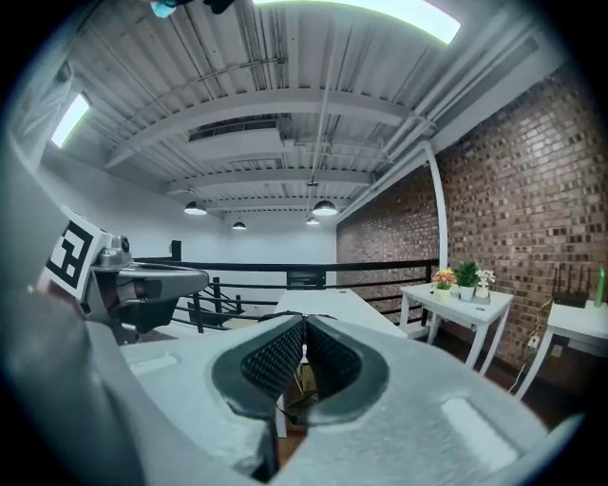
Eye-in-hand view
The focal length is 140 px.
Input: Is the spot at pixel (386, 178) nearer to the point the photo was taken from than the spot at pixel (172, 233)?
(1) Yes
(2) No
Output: 1
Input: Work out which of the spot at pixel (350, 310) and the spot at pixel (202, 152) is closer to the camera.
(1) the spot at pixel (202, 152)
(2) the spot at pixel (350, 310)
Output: 2
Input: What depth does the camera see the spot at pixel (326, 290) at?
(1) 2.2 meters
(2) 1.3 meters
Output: 2
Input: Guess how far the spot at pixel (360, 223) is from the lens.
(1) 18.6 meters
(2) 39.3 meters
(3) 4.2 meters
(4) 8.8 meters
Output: 3
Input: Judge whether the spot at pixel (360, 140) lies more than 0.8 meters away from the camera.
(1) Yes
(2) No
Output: 1
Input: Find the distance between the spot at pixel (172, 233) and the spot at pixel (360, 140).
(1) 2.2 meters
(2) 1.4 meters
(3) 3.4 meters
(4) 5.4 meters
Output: 4
